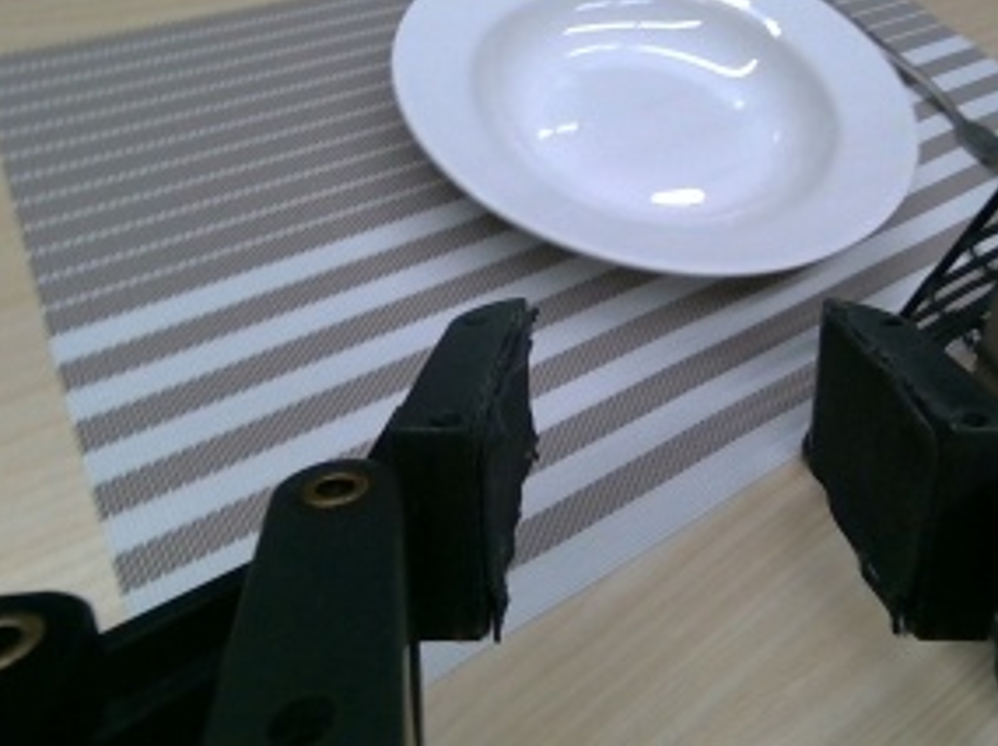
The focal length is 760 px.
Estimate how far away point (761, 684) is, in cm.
20.7
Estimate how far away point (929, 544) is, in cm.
7.3
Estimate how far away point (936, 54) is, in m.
0.412
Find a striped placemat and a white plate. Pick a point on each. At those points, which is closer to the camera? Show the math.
Striped placemat: at (264, 253), depth ≈ 26.7 cm
White plate: at (653, 103), depth ≈ 33.7 cm
Depths: 26.7 < 33.7
Answer: striped placemat
